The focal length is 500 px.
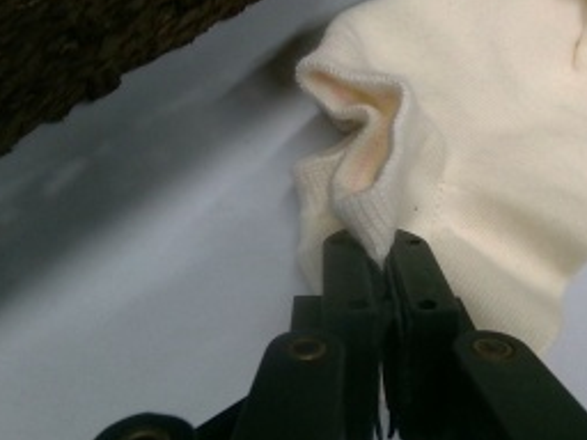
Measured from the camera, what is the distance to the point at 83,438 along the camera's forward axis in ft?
0.33

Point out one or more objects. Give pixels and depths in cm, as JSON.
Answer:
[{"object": "cream cloth", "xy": [512, 111], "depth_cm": 13.1}]

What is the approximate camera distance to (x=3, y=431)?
0.327 feet

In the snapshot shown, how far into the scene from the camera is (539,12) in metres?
0.14

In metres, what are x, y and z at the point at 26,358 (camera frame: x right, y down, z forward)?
(-0.055, 0.029, 0.105)

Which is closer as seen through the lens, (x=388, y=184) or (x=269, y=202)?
(x=388, y=184)

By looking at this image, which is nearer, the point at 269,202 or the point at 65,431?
the point at 65,431

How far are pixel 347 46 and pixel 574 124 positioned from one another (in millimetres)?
68

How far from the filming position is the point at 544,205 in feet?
0.37

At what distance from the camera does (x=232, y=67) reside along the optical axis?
0.14 meters

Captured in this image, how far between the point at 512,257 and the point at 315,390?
0.234 feet

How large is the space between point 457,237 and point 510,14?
7.5cm

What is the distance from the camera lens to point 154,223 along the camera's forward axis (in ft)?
0.39

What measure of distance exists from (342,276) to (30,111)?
7.6cm

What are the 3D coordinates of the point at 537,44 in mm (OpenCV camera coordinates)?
(71, -51, 141)

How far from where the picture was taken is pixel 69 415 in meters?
0.10

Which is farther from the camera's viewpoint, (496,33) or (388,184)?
(496,33)

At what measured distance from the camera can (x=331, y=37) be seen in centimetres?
11.6
